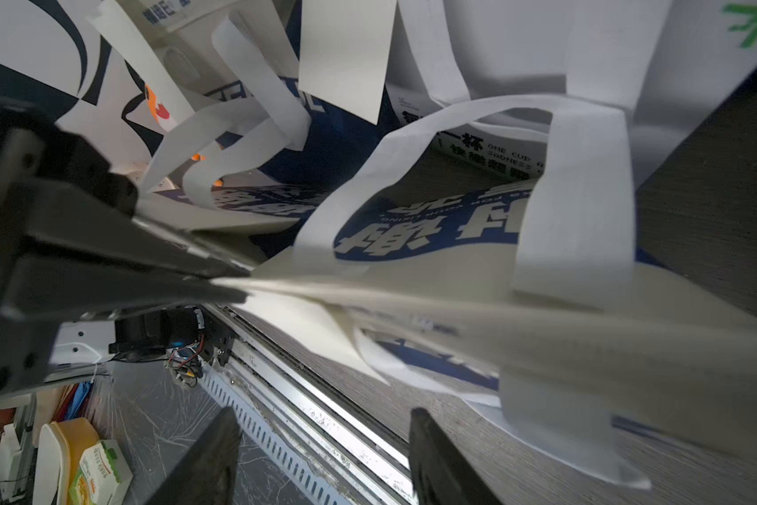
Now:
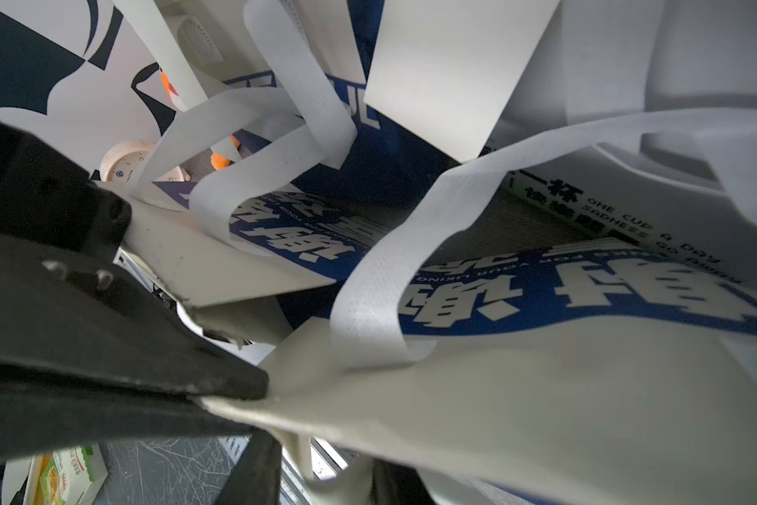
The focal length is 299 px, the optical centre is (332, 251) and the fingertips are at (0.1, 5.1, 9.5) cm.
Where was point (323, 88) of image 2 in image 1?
[278, 86]
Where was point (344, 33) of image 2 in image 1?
[284, 44]
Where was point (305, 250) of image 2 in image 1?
[280, 211]
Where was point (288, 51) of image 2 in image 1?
[248, 61]
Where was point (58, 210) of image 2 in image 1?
[98, 187]
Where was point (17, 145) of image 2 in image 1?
[76, 144]
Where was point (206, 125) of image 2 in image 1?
[193, 128]
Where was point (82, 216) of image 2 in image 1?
[110, 193]
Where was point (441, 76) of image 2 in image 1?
[350, 66]
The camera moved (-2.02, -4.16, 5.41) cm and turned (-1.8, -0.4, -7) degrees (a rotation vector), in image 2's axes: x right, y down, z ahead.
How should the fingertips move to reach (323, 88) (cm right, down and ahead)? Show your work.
In image 1: (278, 86)
Lens distortion: small, but non-square pixels can throw off triangulation
Estimated depth ≈ 16.7 cm
Right of the camera ≈ -0.5 cm
Down from the camera ≈ -8.5 cm
Offset = (right, down, depth) - fingertips = (-0.5, -8.5, 16.7) - (0.1, 5.1, 9.5) = (-0.6, -13.6, 7.2) cm
Would the fingertips close on that exact spot? no
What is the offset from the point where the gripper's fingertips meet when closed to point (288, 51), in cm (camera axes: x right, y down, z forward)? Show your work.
In image 1: (248, 61)
Lens distortion: small, but non-square pixels can throw off triangulation
Estimated depth ≈ 15.8 cm
Right of the camera ≈ -2.3 cm
Down from the camera ≈ -9.9 cm
Offset = (right, down, depth) - fingertips = (-2.3, -9.9, 15.8) - (0.1, 5.1, 9.5) = (-2.4, -15.0, 6.3) cm
Would the fingertips close on that exact spot? no
